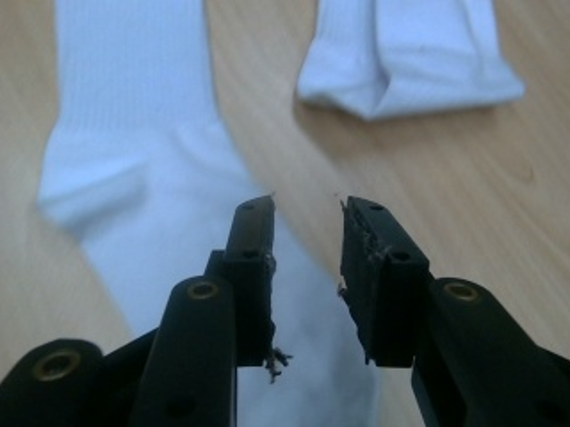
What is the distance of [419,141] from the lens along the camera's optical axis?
20.2 cm

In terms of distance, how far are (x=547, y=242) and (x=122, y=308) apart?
207 mm

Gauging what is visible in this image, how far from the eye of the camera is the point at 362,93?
0.180 meters

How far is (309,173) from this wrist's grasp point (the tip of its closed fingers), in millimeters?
79

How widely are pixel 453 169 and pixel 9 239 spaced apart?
209 mm

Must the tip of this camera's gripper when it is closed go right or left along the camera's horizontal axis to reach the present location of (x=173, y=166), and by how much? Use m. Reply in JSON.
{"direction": "left", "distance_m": 0.055}

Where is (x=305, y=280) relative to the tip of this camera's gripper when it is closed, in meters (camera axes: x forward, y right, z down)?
(0.062, 0.005, 0.024)

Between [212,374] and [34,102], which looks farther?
[34,102]

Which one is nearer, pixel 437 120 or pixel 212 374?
pixel 212 374

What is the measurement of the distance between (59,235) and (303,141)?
11.8 cm

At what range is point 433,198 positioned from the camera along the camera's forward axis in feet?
0.641

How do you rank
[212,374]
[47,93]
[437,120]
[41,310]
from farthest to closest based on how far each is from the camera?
[437,120] → [47,93] → [41,310] → [212,374]

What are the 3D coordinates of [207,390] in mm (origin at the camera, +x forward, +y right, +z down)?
(50, -10, 23)

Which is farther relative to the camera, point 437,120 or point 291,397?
point 437,120

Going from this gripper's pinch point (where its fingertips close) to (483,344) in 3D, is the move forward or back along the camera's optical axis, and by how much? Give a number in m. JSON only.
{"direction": "back", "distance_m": 0.054}

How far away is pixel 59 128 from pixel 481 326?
180 mm

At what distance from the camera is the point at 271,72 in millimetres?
197

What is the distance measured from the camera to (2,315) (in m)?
0.151

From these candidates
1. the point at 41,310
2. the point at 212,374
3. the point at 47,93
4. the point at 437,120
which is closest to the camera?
the point at 212,374

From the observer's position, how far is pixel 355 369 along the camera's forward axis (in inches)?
6.69

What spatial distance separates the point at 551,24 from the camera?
0.773 feet

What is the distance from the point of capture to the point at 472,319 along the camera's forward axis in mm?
64

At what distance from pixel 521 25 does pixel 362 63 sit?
0.109 metres

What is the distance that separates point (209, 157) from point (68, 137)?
6.3cm

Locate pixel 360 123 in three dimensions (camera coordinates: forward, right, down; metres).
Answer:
(0.198, 0.038, -0.046)

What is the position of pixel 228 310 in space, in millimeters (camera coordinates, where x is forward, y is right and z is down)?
(66, -10, 17)

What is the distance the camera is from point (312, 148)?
191 mm
